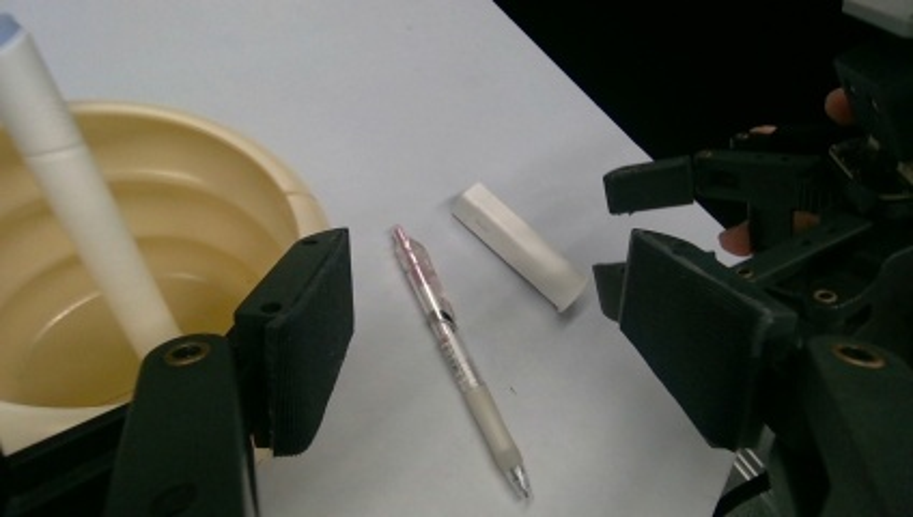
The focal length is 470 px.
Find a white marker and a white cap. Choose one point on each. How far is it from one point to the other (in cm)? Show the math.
White marker: pixel (74, 203), depth ≈ 11.0 cm
White cap: pixel (517, 246), depth ≈ 26.7 cm
Offset in the image plane ≈ 12.7 cm
Depth offset = 26.7 - 11.0 = 15.7 cm
Total distance = sqrt(offset in the image plane^2 + depth offset^2) = sqrt(12.7^2 + 15.7^2) = 20.2 cm
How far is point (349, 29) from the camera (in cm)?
34.1
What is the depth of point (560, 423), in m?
0.24
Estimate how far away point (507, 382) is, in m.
0.24
